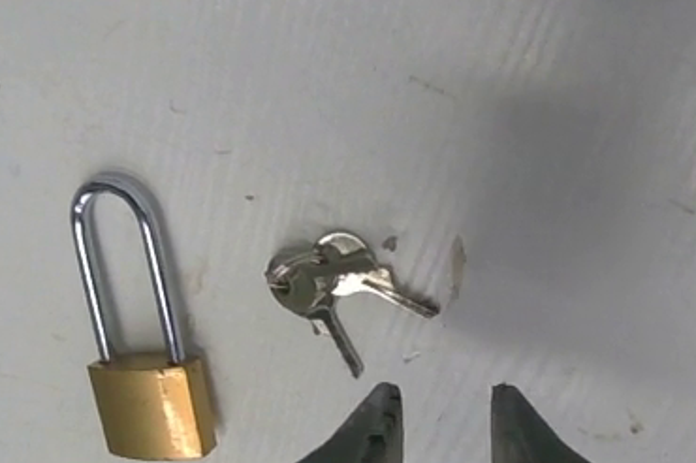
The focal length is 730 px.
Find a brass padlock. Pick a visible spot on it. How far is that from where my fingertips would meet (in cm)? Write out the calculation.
Where the fingertips would meet: pixel (447, 398), depth ≈ 14.9 cm
Brass padlock: pixel (153, 396), depth ≈ 18.6 cm
Forward = object depth - fingertip depth = 18.6 - 14.9 = 3.7 cm
Right of the fingertips ≈ -7.5 cm
Down from the fingertips ≈ 0.4 cm
Distance = sqrt(forward^2 + right^2 + down^2) = sqrt(3.7^2 + (-7.5)^2 + 0.4^2) = 8.4 cm
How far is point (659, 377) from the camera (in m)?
0.169
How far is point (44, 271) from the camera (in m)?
0.192
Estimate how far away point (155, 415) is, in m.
0.188
